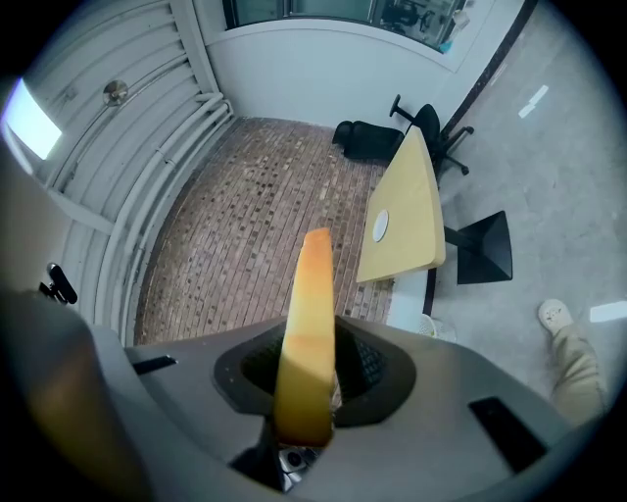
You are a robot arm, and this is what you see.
- Which of pixel (194, 172) and pixel (363, 256) is the camera farther from?
- The more distant is pixel (194, 172).
- Where in the image do you see a plate, and how far from the camera (in cm)? If it isn't there, say "NOT_FOUND".
- (381, 226), 65.8 centimetres
- What depth does the camera see pixel (325, 337) at?
- Approximately 7.5 centimetres.
